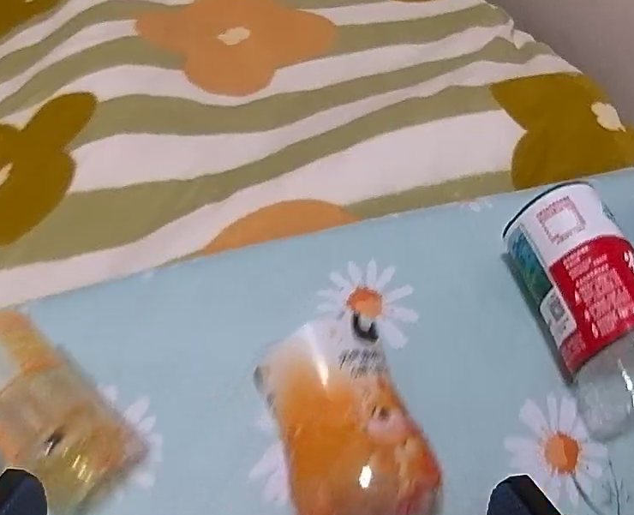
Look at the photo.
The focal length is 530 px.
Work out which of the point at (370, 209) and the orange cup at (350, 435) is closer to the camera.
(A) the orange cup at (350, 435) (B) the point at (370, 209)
(A) the orange cup at (350, 435)
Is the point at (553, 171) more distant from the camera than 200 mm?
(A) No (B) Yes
(B) Yes
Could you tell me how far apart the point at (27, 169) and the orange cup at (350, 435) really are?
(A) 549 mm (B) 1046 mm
(A) 549 mm
